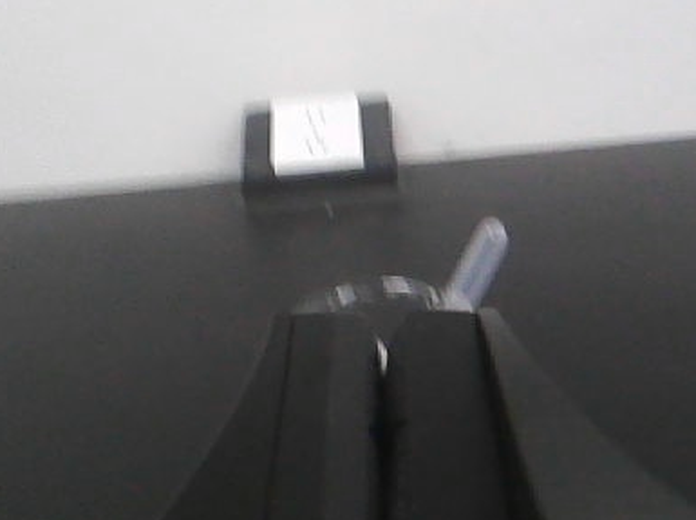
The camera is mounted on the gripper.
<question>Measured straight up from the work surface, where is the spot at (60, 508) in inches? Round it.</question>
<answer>0 in.</answer>
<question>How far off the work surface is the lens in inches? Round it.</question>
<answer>10 in.</answer>
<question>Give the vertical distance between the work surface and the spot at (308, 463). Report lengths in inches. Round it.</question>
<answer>8 in.</answer>
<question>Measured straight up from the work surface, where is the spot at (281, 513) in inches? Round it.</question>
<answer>8 in.</answer>
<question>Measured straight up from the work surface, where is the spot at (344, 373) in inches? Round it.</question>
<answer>8 in.</answer>
